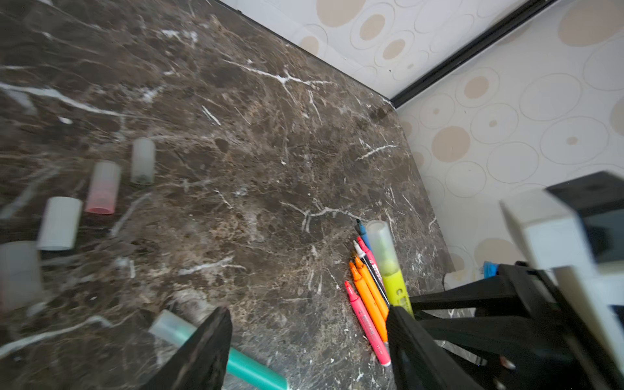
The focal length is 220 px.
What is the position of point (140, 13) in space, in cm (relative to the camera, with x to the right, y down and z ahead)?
(-18.3, -18.5, 23.7)

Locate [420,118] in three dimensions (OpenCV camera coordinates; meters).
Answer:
(0.382, -0.247, 0.750)

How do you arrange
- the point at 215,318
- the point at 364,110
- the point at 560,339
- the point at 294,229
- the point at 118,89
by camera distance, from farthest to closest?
the point at 364,110 > the point at 294,229 > the point at 118,89 > the point at 560,339 > the point at 215,318

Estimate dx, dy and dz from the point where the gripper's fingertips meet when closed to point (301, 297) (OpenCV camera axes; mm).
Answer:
(-10, 63, 162)

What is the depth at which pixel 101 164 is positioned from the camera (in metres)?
0.166

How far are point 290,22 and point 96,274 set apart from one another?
0.478m

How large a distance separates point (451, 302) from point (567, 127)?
659mm

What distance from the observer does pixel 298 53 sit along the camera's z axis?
1.410ft

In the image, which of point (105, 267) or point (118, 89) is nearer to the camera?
point (105, 267)

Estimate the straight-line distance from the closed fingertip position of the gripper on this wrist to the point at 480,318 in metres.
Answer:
0.127

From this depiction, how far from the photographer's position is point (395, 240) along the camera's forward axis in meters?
0.454

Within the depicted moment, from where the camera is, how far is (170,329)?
16.2 centimetres

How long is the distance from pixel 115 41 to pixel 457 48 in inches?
31.36

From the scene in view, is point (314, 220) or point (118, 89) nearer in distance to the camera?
point (118, 89)

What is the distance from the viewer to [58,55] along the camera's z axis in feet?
0.583

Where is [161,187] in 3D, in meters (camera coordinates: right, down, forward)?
(-0.133, -0.006, 0.198)

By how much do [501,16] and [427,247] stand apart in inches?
23.52

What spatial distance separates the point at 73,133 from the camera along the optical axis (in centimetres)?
16.9

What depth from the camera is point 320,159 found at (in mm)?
368

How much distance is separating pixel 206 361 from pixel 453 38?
0.810 m

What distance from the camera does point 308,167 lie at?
341mm

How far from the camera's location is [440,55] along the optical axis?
64.1 centimetres

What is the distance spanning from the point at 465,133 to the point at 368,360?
0.660 meters

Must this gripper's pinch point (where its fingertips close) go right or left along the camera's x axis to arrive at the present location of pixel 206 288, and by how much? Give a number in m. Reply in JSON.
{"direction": "left", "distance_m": 0.092}

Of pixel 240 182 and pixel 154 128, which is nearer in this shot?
pixel 154 128

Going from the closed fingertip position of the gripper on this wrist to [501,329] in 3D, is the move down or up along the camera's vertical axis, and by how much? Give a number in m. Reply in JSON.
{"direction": "down", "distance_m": 0.027}

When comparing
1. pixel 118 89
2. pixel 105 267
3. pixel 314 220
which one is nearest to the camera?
pixel 105 267
